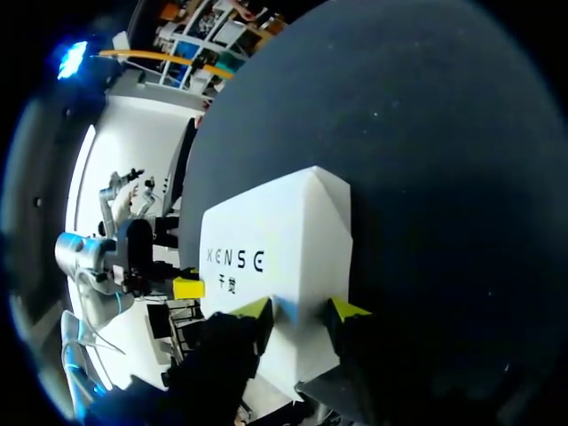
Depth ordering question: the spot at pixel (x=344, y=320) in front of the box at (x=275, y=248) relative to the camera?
Yes
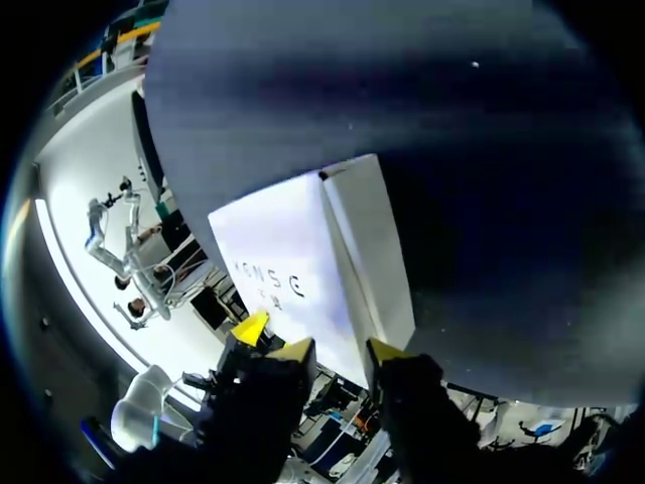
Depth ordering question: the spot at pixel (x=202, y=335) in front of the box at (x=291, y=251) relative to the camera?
No
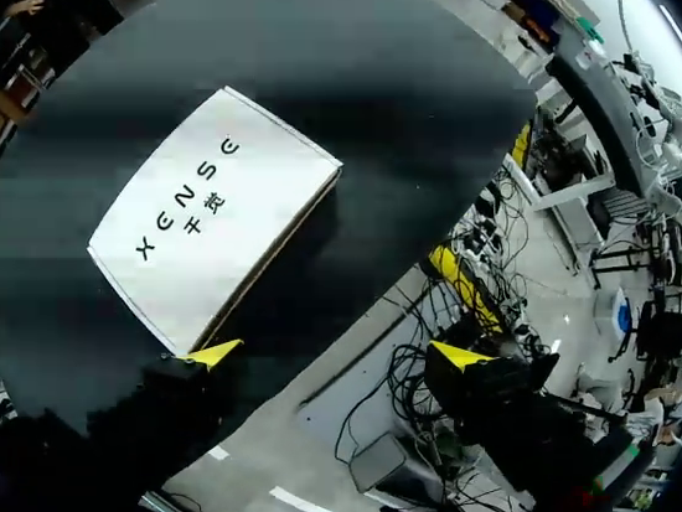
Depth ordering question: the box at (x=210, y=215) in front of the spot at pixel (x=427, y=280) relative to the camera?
Yes
